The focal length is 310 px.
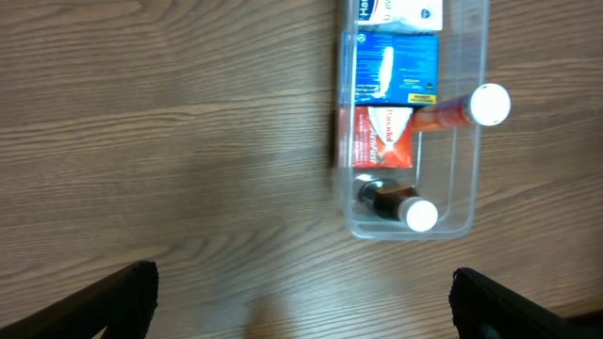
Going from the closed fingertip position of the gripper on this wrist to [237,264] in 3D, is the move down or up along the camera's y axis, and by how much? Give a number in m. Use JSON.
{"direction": "down", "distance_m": 0.083}

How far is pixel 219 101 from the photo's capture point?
1.195 ft

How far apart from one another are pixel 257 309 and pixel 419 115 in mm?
309

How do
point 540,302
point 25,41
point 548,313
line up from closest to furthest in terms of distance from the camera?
point 548,313 → point 25,41 → point 540,302

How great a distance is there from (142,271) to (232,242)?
0.30 meters

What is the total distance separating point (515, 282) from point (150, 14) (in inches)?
23.27

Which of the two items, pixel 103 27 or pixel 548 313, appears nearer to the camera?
pixel 548 313

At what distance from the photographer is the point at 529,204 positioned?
1.387ft

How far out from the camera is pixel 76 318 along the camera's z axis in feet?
0.21

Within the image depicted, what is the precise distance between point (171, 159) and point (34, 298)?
228mm

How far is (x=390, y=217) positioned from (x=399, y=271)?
13.5 centimetres

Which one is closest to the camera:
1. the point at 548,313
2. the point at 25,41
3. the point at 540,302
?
the point at 548,313

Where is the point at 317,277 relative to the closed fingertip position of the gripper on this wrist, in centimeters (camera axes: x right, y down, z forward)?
(2.1, 10.5, 30.0)

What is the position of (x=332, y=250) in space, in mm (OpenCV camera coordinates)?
(38, 103, 395)

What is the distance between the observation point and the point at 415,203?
0.28 meters

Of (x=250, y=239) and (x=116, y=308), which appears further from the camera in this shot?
(x=250, y=239)

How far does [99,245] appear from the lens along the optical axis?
0.36 meters

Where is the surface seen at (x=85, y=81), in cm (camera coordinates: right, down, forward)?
(-24.7, -10.1, 34.5)

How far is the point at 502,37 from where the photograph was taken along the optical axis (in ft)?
1.31

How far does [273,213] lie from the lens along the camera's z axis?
0.38m

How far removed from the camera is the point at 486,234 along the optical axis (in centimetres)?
41.9

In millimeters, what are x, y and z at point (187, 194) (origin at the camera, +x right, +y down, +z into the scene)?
(-138, 29, 368)

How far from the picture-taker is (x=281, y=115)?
37.4 centimetres

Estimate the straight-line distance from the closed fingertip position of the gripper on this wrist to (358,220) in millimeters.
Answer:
230

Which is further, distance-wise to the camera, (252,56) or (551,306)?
(551,306)

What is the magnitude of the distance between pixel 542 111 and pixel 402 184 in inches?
9.03

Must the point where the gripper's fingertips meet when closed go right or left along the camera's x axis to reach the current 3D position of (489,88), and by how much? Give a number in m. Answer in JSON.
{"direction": "right", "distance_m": 0.154}
